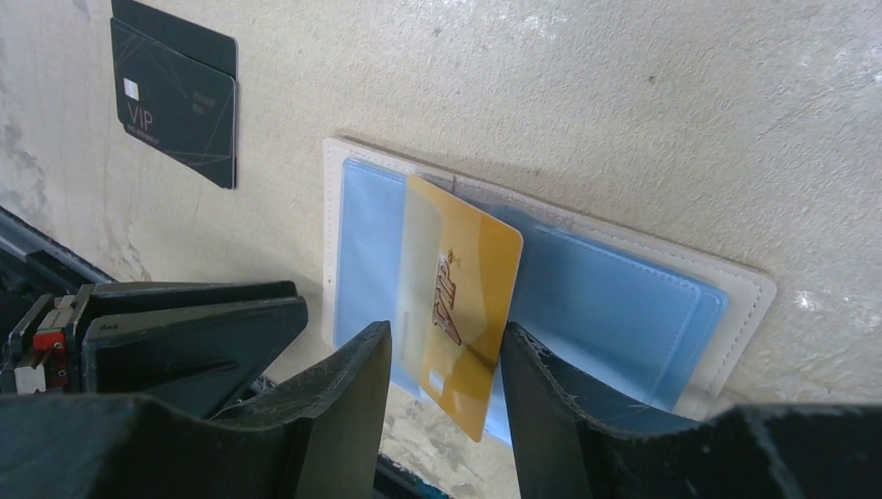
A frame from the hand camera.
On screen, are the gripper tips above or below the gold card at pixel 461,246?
below
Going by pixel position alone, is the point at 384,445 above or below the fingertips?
below
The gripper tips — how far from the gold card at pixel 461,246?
3.0 cm
